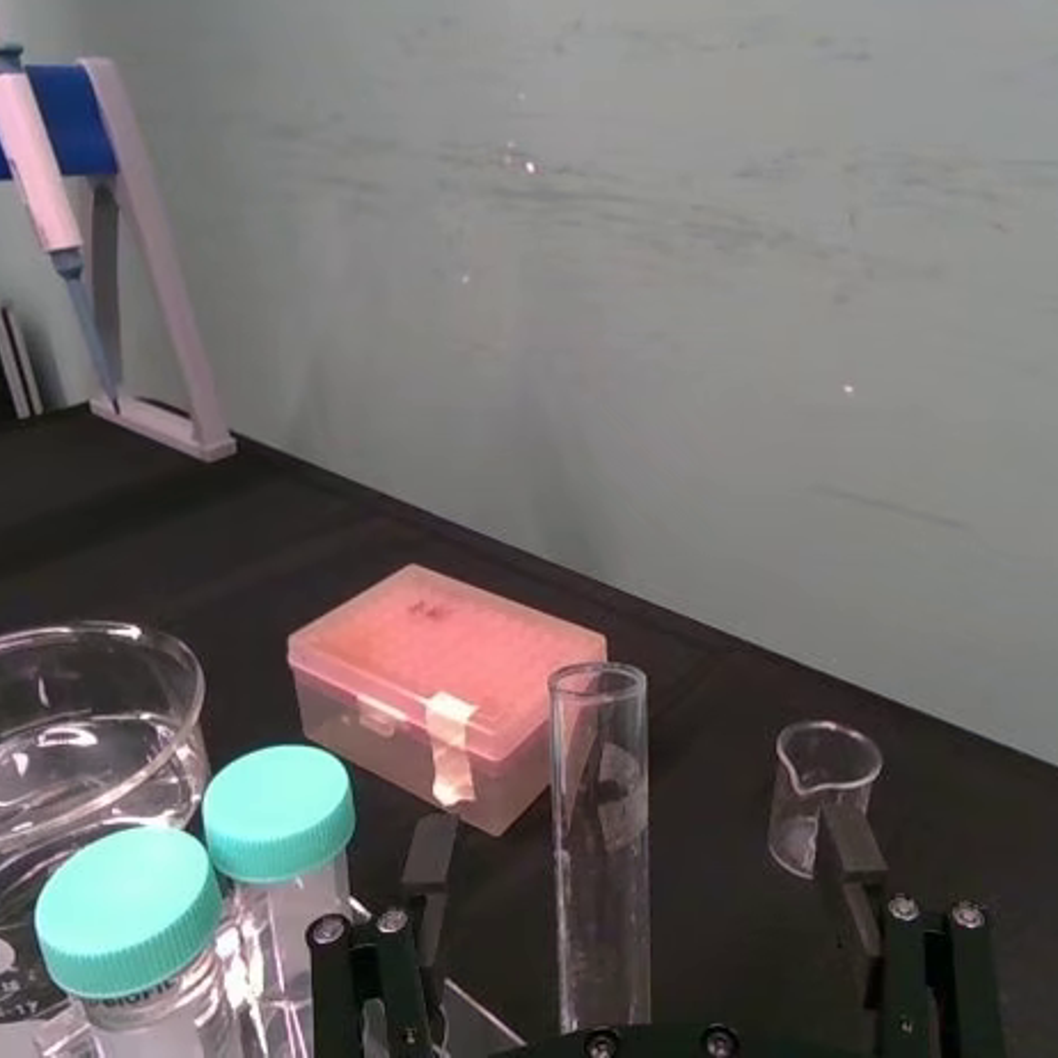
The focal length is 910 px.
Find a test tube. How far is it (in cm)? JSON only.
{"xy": [596, 697], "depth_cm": 16.2}
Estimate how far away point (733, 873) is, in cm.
35.6
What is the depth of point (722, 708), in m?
0.447
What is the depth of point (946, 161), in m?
0.604
